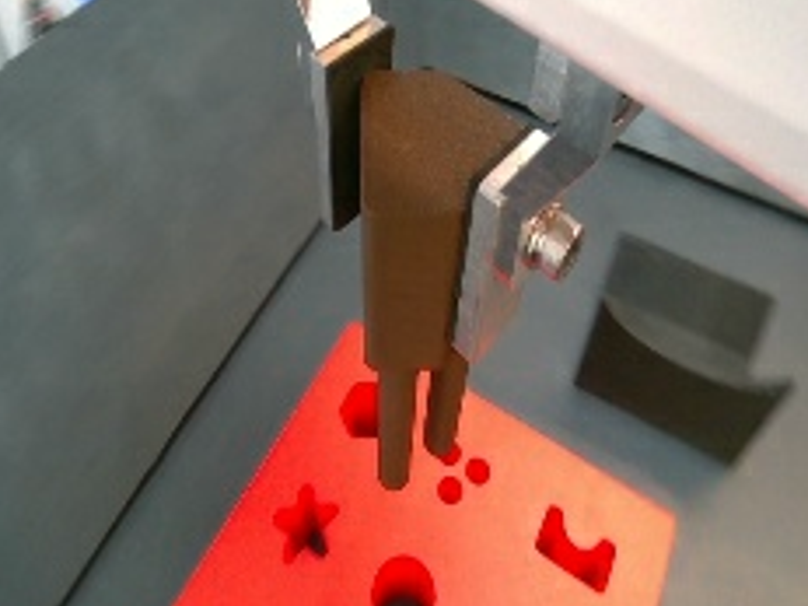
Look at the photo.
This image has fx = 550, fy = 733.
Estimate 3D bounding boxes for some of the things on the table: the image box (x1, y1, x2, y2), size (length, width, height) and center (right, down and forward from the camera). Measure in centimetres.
- black curved block: [577, 238, 791, 462]; [11.4, 10.6, 6.4]; [20.5, 2.7, 41.2] cm

